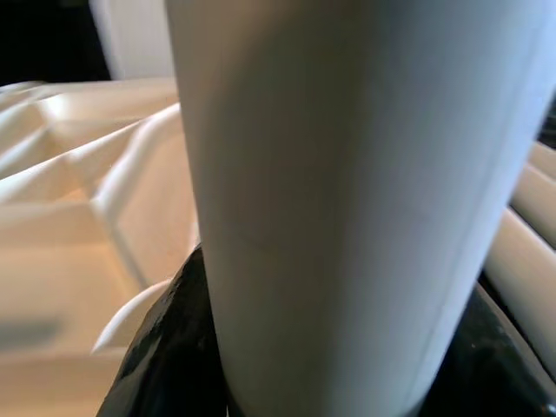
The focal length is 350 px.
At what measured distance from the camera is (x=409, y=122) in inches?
1.73

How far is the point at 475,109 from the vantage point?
0.044 m

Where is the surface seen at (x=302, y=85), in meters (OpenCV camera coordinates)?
(0.003, -0.014, 0.043)

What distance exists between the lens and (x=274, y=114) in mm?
45

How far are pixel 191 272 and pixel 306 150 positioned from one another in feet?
0.117

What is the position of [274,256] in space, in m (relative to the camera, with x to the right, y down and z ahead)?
(-0.001, 0.008, 0.055)

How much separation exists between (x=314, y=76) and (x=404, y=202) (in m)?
0.021

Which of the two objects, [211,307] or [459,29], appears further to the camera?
[211,307]

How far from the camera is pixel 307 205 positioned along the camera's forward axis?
0.164 feet

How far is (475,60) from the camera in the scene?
0.136ft

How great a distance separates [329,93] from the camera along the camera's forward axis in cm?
4.3

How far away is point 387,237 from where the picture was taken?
5.1 centimetres

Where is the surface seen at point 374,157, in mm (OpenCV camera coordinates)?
(12, -6, 46)

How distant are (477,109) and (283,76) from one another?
2.5 cm

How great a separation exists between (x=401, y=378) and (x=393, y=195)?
2.9cm

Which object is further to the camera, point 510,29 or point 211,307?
point 211,307

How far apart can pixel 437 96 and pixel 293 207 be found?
0.023m

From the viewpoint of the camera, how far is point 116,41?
1.653ft

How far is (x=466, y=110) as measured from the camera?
0.145 feet

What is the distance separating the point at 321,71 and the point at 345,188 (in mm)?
15
